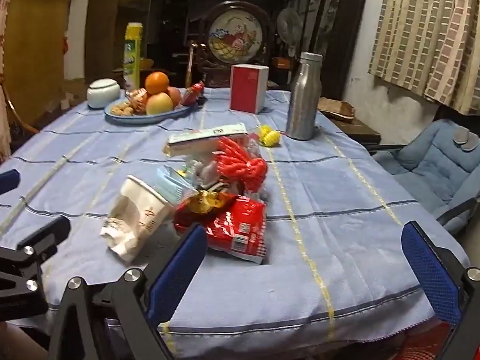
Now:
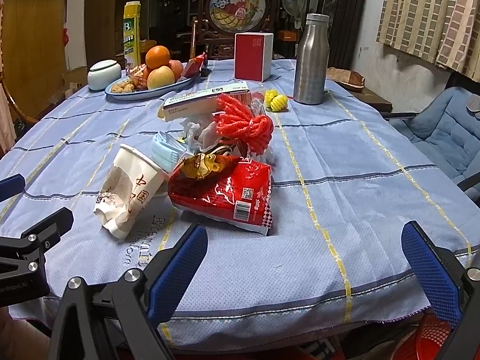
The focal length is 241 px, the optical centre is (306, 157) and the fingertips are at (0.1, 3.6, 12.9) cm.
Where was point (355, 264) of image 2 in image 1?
[337, 291]
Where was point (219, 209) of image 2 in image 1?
[219, 240]
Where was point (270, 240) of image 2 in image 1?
[263, 268]
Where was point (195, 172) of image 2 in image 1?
[199, 208]
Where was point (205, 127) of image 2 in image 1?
[206, 165]
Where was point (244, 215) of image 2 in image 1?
[241, 247]
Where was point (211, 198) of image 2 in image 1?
[212, 230]
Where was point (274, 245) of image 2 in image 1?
[267, 273]
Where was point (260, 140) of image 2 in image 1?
[256, 180]
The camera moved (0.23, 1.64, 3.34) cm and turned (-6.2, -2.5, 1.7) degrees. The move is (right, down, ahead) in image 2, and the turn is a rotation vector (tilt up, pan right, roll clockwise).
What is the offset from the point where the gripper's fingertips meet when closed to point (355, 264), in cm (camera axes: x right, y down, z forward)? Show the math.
Match in image 1: (337, 291)
Lens distortion: too large to triangulate
Depth ≈ 20.0 cm
Right of the camera ≈ 4.4 cm
Down from the camera ≈ 9.8 cm
From the fingertips = (right, down, depth) - fingertips = (4.4, 9.8, 20.0) - (0.1, 3.6, 12.9) = (4.3, 6.2, 7.1) cm
Would the fingertips close on that exact spot? no
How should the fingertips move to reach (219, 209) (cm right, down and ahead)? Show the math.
Match in image 1: (219, 240)
Lens distortion: too large to triangulate
Depth ≈ 21.4 cm
Right of the camera ≈ -8.2 cm
Down from the camera ≈ 4.9 cm
From the fingertips = (right, down, depth) - fingertips = (-8.2, 4.9, 21.4) - (0.1, 3.6, 12.9) = (-8.3, 1.3, 8.5) cm
Would the fingertips close on that exact spot? no
